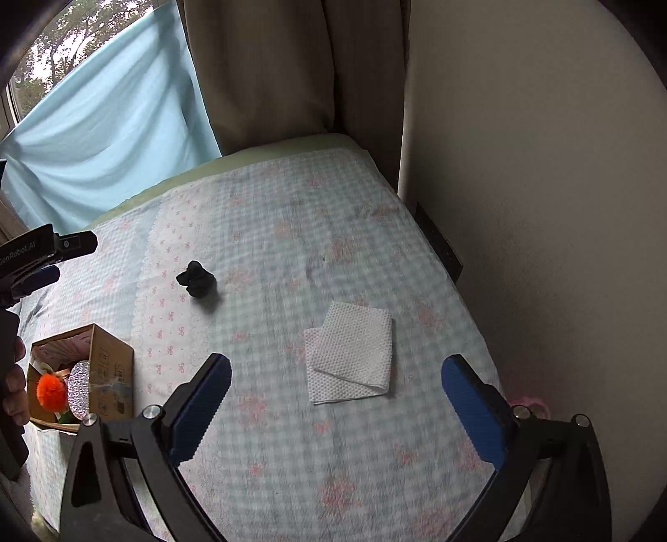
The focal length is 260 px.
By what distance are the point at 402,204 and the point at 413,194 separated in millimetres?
316

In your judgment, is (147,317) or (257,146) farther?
(257,146)

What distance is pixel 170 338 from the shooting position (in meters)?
0.328

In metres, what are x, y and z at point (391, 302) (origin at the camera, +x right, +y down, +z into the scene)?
(0.076, 0.024, 0.325)

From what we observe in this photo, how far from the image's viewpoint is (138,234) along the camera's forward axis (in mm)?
475

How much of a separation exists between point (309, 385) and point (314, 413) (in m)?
0.034

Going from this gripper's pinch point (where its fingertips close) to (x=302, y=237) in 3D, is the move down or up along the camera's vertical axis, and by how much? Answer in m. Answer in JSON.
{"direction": "up", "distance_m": 0.111}

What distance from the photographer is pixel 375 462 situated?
0.222 m

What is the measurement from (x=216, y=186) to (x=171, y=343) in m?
0.371

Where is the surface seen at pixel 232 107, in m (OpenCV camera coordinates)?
(-0.267, -0.470, 0.525)

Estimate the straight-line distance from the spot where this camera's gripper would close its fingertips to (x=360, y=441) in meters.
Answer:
0.174

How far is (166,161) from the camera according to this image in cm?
74.2

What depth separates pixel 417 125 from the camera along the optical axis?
54.0 centimetres

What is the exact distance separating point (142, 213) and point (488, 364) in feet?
2.565

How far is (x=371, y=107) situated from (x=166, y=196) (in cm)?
59.0

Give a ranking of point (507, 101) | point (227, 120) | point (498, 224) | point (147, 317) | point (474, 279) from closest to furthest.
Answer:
1. point (507, 101)
2. point (147, 317)
3. point (498, 224)
4. point (474, 279)
5. point (227, 120)

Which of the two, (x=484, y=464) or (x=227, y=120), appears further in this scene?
(x=227, y=120)

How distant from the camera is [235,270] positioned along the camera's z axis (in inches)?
15.06

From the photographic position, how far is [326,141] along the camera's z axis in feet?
1.910

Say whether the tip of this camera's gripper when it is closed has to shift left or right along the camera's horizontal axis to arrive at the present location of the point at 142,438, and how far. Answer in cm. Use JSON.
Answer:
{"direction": "left", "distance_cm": 5.9}

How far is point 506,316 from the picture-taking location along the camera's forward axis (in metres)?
0.416

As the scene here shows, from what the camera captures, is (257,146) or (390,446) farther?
(257,146)

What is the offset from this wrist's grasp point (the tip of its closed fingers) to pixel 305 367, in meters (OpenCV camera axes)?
(-0.034, 0.063, 0.162)

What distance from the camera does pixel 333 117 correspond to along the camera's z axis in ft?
1.988

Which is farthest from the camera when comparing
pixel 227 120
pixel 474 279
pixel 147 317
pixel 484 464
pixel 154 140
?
pixel 154 140

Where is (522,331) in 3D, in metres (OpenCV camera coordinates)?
(0.350, 0.089, 0.372)

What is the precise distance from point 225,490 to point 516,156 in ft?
2.018
